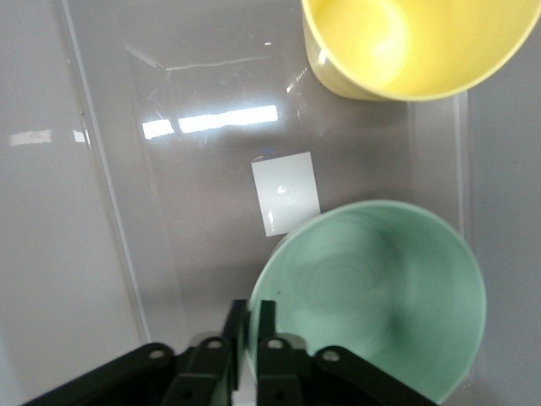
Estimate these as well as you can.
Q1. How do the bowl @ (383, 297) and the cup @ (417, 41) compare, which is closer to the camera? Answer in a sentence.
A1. It's the cup.

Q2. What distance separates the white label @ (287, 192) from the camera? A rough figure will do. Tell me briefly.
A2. Approximately 20 centimetres.

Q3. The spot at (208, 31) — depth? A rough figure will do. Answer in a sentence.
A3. I'd estimate 18 centimetres.

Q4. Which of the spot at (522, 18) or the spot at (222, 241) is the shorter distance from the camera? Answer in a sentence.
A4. The spot at (522, 18) is closer to the camera.

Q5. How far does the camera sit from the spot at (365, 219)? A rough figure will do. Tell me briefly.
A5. About 19 centimetres from the camera.

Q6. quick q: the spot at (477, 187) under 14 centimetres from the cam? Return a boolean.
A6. false

